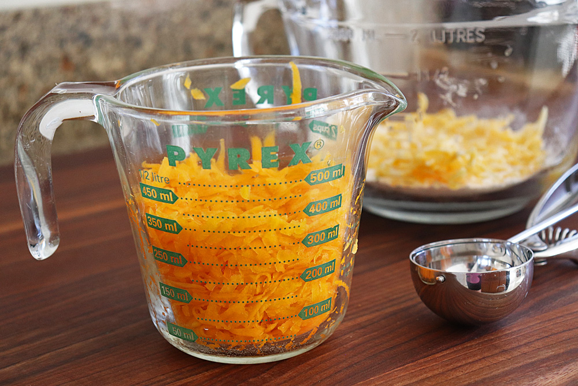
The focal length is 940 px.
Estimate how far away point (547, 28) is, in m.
0.514
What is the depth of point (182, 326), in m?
0.412
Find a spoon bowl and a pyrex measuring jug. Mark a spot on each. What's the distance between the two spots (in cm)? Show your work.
Spoon bowl: at (472, 278), depth ~ 41.9 cm
Pyrex measuring jug: at (226, 193), depth ~ 39.1 cm
Gap in the image plane ~ 11.4 cm
Depth gap = 41.9 - 39.1 = 2.8 cm
Distance = sqrt(gap in the image plane**2 + depth gap**2) = sqrt(11.4**2 + 2.8**2) = 11.7 cm
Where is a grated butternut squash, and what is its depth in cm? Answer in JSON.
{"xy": [249, 247], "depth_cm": 39.4}
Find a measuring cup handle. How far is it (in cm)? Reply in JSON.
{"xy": [40, 158], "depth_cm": 42.0}
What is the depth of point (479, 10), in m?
0.503
